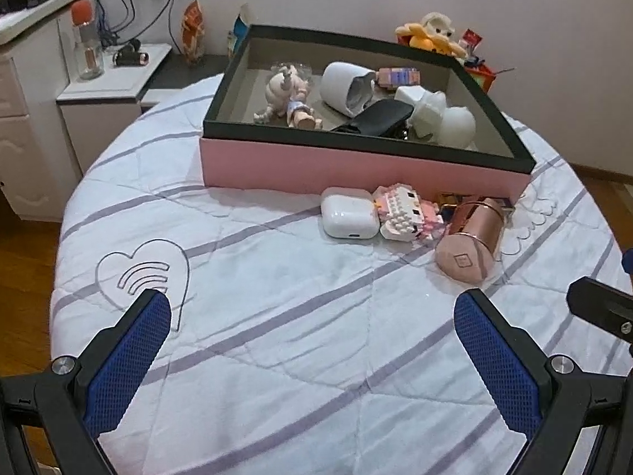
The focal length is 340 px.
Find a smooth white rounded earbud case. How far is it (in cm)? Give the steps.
Position in the image: (350, 213)
Edges: (321, 213), (377, 213)
Apparent size = 377 - 321 = 56 px
Real size ≈ 4.1 cm
Depth = focal length * real size / apparent size = 340 * 4.1 / 56 = 24.9 cm
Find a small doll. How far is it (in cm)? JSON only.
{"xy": [287, 93], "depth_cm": 31.4}
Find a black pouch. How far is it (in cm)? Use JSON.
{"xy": [379, 116], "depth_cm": 33.4}
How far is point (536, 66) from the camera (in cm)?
126.1
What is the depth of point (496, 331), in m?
0.081
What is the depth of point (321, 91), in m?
0.364
